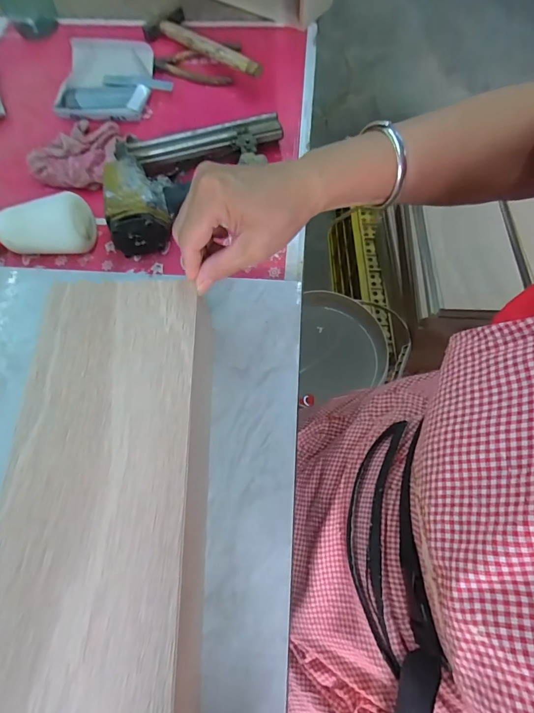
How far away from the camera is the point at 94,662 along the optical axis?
219mm

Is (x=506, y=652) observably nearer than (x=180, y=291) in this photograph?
Yes

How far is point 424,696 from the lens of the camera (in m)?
0.260

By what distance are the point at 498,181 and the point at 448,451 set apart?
0.228 meters

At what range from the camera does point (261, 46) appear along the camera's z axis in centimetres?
59.0

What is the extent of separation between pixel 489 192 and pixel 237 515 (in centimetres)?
34.6

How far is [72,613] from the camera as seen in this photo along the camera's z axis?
229 mm

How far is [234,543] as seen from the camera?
1.062 ft

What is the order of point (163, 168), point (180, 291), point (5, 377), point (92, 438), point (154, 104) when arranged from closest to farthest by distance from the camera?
point (92, 438) < point (180, 291) < point (5, 377) < point (163, 168) < point (154, 104)

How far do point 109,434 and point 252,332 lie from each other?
7.06 inches

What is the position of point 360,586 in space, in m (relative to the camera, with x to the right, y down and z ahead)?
(0.078, 0.191, 0.315)

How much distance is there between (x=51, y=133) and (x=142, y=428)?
0.514m

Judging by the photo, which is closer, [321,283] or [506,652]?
[506,652]

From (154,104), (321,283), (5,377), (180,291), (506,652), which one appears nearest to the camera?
(506,652)

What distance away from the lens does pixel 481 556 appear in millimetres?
167

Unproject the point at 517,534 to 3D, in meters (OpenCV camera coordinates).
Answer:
(0.105, 0.074, 0.158)

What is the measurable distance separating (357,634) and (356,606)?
0.020 m

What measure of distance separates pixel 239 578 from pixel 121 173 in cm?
42.9

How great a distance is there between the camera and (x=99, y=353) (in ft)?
0.954

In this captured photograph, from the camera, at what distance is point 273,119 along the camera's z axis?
49.2cm

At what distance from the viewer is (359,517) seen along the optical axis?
329 millimetres

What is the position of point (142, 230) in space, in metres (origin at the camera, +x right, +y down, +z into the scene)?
(-0.135, -0.136, 0.410)

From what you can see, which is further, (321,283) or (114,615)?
(321,283)
